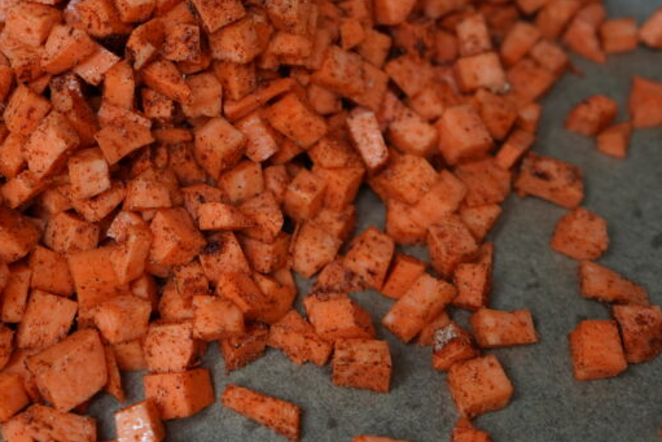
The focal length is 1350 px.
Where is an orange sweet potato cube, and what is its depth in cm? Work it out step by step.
Position in the image: (70, 370)
Edge pixels: (42, 394), (101, 341)
Size in the image = √((101 - 42)² + (394 - 341)²) = 79 px
True size ≈ 1.7 cm
Distance = focal length · true size / size in the image = 1350 · 1.7 / 79 = 29.1 cm
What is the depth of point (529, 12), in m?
0.352
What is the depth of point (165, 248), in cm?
29.4
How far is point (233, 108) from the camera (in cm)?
30.9
